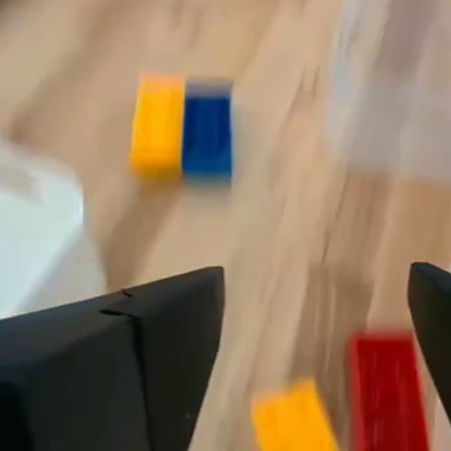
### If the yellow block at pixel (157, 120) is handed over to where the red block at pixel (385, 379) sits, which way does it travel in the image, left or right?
Right.

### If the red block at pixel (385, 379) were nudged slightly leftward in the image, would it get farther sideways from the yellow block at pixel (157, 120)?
No.

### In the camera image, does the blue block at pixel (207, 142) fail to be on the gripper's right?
Yes.

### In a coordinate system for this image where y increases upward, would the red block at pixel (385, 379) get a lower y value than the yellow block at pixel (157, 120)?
Yes.

